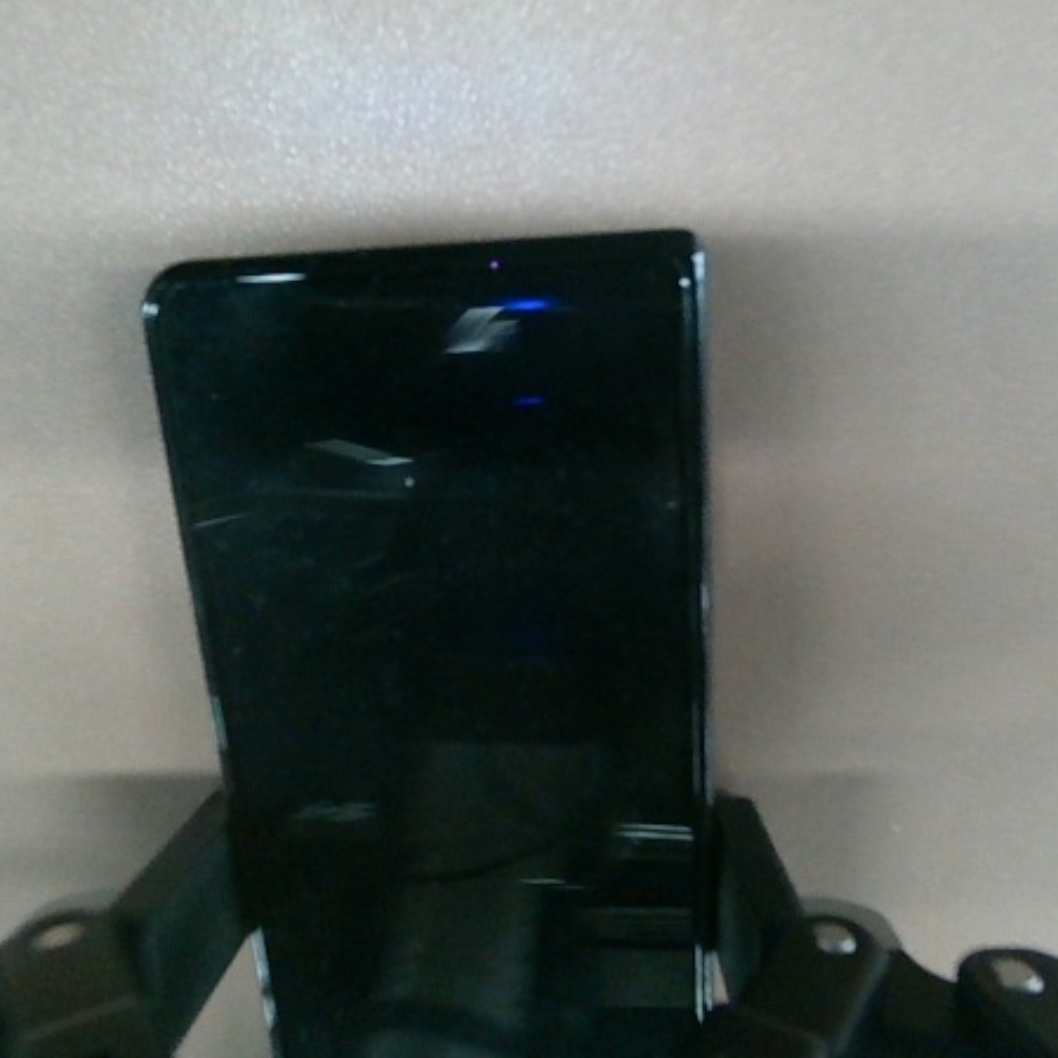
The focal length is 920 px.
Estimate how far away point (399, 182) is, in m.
0.12
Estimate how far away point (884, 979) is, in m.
0.10
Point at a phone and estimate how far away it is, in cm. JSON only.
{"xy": [437, 455], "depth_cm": 11.7}
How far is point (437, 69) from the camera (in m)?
0.11
